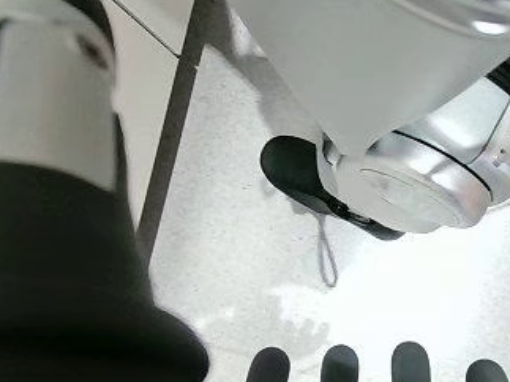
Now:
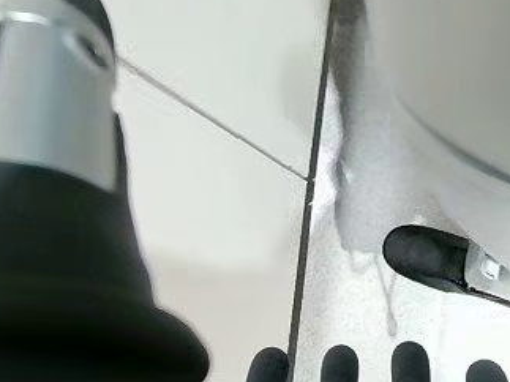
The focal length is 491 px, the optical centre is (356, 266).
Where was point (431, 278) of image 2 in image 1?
[306, 195]
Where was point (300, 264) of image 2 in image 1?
[167, 156]
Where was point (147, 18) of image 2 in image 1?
out of view
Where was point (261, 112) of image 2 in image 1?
out of view
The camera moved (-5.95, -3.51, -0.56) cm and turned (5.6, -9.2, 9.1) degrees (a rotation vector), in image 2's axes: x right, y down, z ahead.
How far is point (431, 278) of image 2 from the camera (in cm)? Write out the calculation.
In image 1: (306, 195)
Lens distortion: small
Corrected for the turn = (306, 195) rotated by (-5.6, 9.2, -9.1) degrees = (378, 246)
Disparity in x = 378 - 431 = -53 px
Pixels from centre = 378 - 356 = 22 px
Depth = (focal length × move right - pixels from centre × move ahead) / disparity = (491 × (-5.95) - 22 × (-0.56)) / (-53) = (-2921.45 - (-12.32)) / (-53) = -2909.13 / (-53) = 54.9 cm
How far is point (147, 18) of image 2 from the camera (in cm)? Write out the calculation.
In image 1: out of view, so can't triangulate
Estimated depth ≈ 24.8 cm
